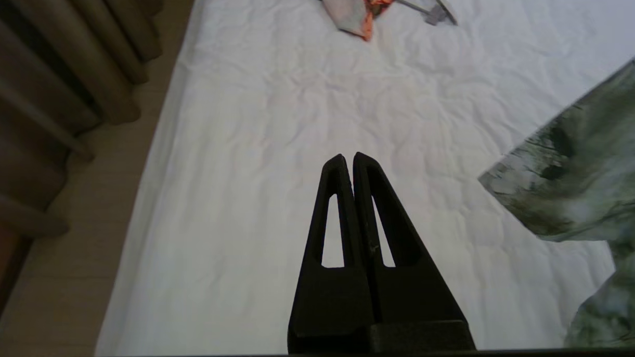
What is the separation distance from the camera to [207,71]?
758 millimetres

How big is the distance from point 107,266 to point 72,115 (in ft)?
1.989

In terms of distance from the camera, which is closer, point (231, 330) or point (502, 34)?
point (231, 330)

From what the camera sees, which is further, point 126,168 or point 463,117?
point 126,168

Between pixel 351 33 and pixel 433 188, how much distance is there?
1.450ft

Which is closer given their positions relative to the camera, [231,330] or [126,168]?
[231,330]

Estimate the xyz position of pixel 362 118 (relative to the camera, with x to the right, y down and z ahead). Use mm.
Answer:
(95, -127, 707)

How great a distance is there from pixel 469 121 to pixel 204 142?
21.77 inches

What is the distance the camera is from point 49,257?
119.5 cm

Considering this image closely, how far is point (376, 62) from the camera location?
30.72 inches

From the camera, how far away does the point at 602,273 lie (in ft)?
1.773

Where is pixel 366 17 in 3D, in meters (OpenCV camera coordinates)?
(0.120, -0.398, 0.822)

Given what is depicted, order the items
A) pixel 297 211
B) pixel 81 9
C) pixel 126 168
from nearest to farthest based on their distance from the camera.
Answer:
pixel 297 211 → pixel 81 9 → pixel 126 168

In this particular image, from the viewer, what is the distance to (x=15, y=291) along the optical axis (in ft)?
3.736

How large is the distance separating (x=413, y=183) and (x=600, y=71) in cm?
53.2

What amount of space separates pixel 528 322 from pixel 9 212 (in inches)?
55.88

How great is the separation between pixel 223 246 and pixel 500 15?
0.869 metres

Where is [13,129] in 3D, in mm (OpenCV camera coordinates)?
(-1025, -166, 1124)

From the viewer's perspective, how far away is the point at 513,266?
55.6 centimetres

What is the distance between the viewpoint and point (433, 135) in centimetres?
68.7

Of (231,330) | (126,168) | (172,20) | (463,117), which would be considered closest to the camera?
(231,330)

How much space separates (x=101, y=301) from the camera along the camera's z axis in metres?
1.117

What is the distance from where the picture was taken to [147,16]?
163.4 cm
